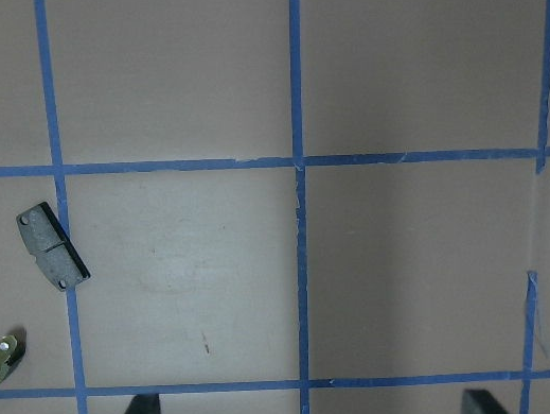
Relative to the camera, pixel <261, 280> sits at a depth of 50.9cm.
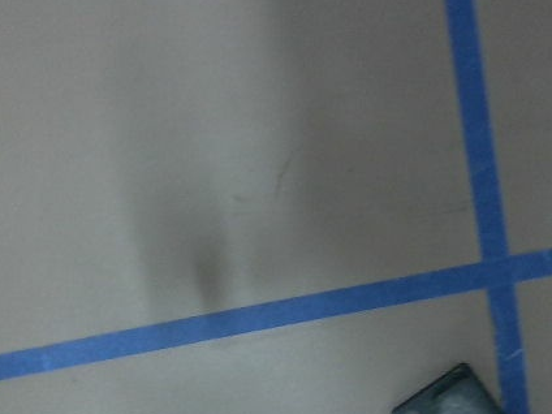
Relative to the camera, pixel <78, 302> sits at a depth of 22.5cm.
